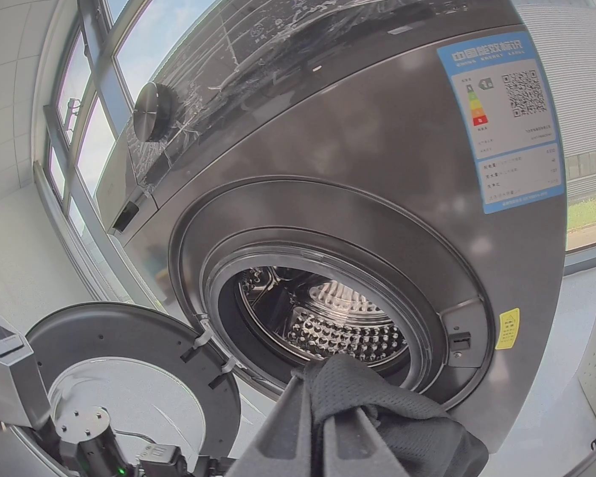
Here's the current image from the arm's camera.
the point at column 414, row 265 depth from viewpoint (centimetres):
16.8
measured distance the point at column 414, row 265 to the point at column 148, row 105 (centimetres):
29.0
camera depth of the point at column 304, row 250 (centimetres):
20.4
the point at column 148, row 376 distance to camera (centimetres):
28.8
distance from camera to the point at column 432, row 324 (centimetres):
18.6
